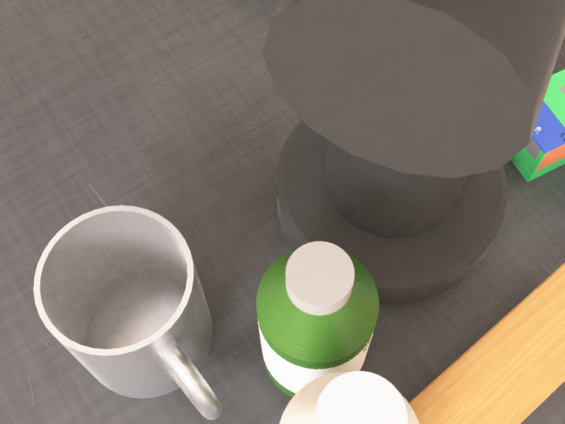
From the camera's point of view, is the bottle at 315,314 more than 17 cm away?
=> Yep
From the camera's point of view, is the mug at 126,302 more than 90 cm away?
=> Nope
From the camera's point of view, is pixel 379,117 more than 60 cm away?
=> Nope
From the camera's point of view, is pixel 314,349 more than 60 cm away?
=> Nope
